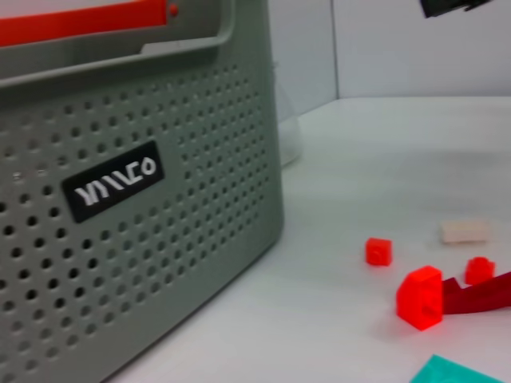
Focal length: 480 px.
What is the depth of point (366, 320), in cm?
28.1
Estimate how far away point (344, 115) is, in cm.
79.0
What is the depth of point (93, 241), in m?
0.23
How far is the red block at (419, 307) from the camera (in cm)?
26.8
